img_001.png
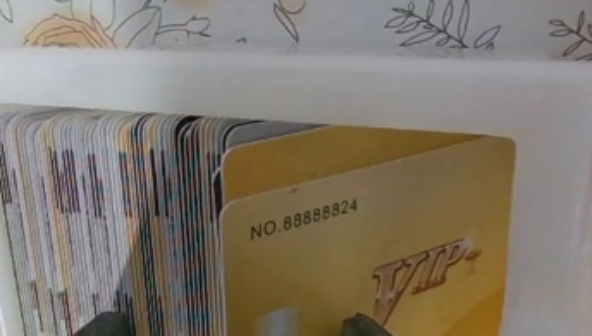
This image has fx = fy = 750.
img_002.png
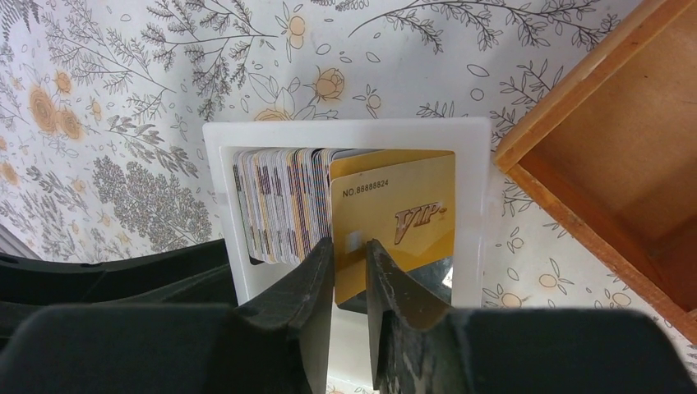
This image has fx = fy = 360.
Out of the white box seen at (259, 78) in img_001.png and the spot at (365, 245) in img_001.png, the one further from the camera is the spot at (365, 245) in img_001.png.
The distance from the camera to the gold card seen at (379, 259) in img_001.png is 14.5 cm.
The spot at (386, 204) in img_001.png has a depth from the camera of 14.1 cm.
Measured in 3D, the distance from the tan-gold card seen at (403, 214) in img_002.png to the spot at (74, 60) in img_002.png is 32.8 cm.
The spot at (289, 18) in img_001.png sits 19.5 cm from the camera.
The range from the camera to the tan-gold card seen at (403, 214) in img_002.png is 14.3 cm.
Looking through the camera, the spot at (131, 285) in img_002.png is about 19.2 cm away.
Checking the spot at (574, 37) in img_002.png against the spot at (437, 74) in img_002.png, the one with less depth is the spot at (574, 37) in img_002.png.
